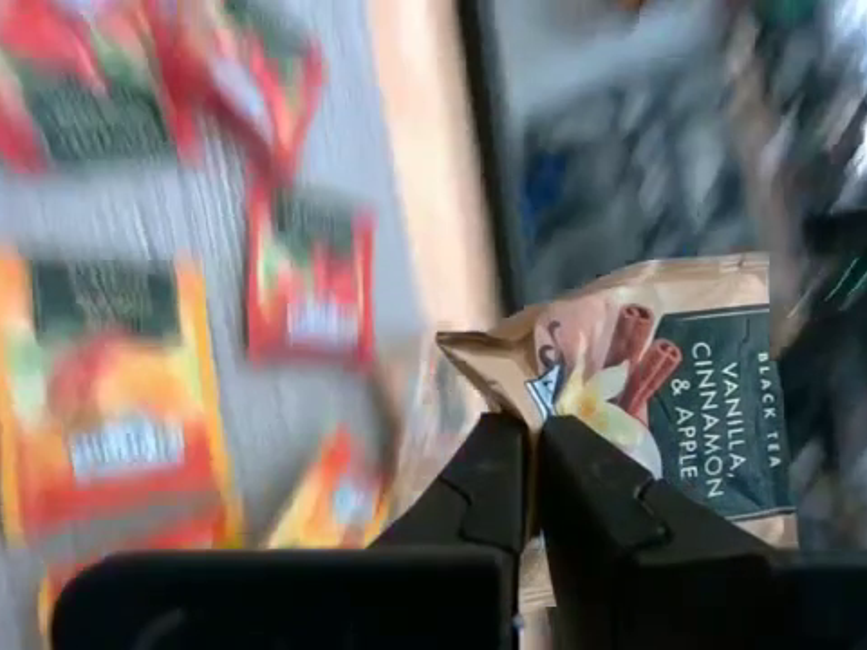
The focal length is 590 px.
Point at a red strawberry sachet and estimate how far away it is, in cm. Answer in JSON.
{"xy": [311, 232], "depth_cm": 25.5}
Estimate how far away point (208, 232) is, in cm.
21.3
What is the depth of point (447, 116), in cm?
36.5
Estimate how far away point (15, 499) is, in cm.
15.2
